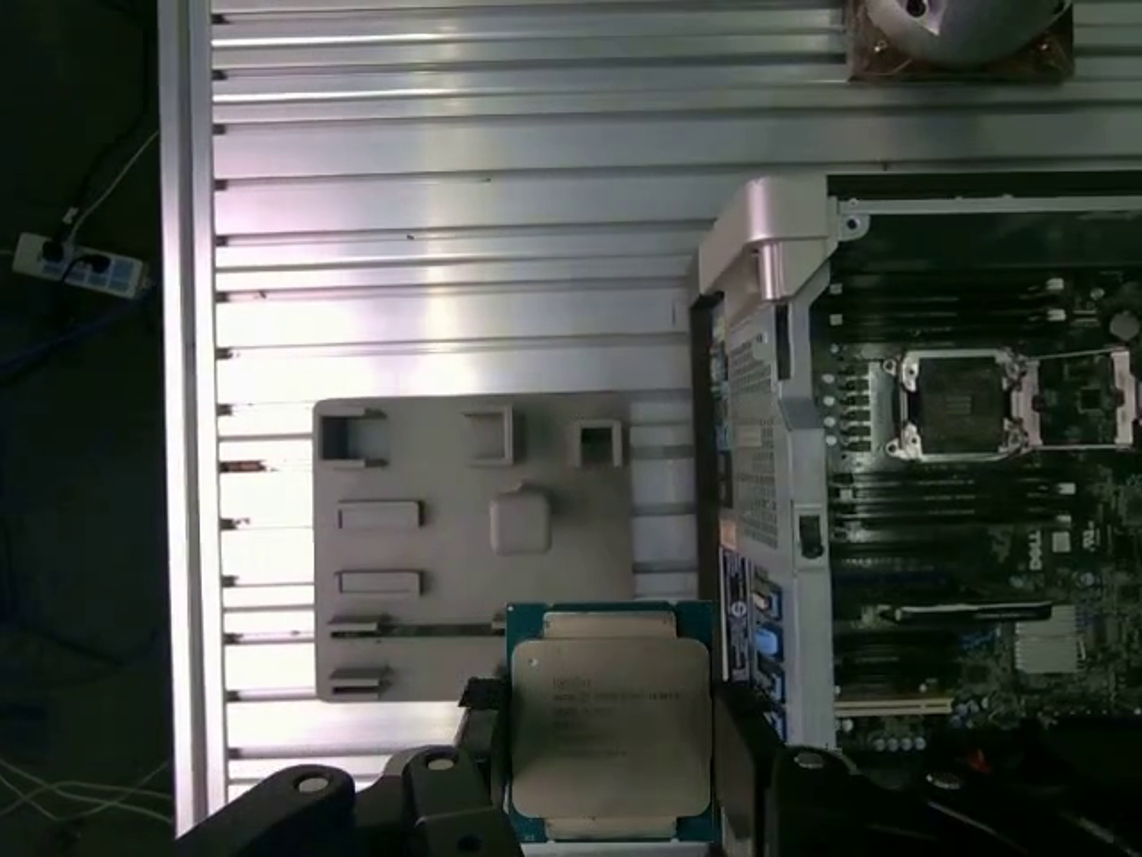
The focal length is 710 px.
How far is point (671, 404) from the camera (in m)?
0.494
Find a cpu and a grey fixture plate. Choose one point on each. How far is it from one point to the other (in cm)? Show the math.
Cpu: pixel (607, 725), depth ≈ 14.5 cm
Grey fixture plate: pixel (475, 536), depth ≈ 48.4 cm
Gap in the image plane ≈ 7.3 cm
Depth gap = 48.4 - 14.5 = 33.9 cm
Total distance = sqrt(gap in the image plane^2 + depth gap^2) = sqrt(7.3^2 + 33.9^2) = 34.7 cm
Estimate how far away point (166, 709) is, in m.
1.289
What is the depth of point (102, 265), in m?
1.282
